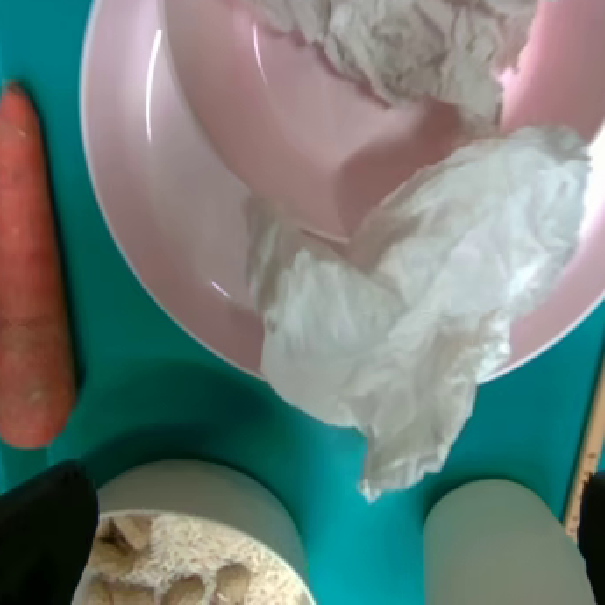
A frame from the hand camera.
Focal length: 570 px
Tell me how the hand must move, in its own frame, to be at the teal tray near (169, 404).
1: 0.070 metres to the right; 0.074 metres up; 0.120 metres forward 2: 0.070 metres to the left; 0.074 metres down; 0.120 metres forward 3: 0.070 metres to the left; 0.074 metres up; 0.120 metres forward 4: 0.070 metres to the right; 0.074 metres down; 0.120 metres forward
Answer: 2: 0.070 metres to the left; 0.074 metres down; 0.120 metres forward
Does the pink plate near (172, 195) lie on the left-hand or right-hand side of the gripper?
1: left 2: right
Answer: 1: left
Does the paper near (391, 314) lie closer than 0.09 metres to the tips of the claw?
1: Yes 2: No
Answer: 1: Yes
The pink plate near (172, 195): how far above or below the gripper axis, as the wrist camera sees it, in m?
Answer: 0.015 metres up.
